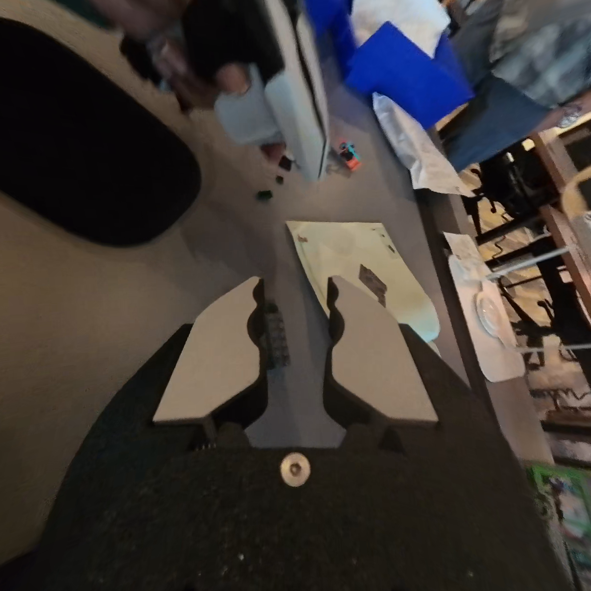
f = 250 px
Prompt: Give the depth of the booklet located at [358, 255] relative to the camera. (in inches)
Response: 12.7 in.

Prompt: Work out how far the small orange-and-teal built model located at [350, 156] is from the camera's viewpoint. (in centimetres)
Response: 37.3 cm.

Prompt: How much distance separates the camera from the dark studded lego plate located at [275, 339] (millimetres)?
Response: 220 mm.

